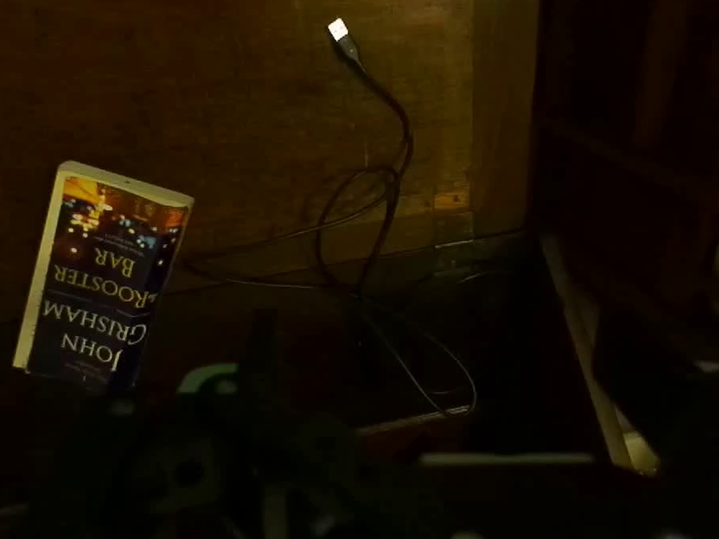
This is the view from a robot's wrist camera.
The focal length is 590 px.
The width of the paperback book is 10.4 cm.
